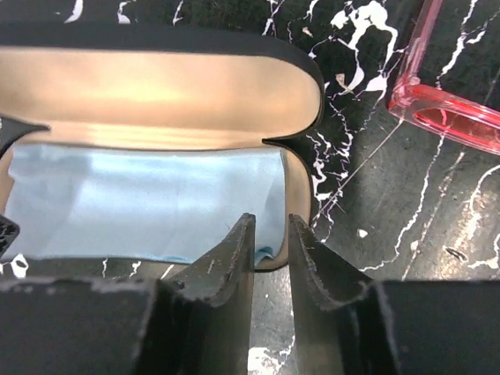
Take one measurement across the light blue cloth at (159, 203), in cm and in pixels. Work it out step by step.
Actual size ≈ 14.1 cm
Edges: (8, 201), (284, 206)
Size in pixels = √((284 - 8)² + (206 - 201)²) = 276 px
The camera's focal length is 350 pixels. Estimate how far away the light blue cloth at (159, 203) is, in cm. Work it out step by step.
Distance = focal length × actual size / size in pixels = 350 × 14.1 / 276 = 17.9 cm
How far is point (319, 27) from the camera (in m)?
0.16
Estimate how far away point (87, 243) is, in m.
0.17
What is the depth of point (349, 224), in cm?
17.8
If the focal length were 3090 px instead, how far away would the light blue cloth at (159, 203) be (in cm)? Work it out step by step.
Distance = focal length × actual size / size in pixels = 3090 × 14.1 / 276 = 157.9 cm
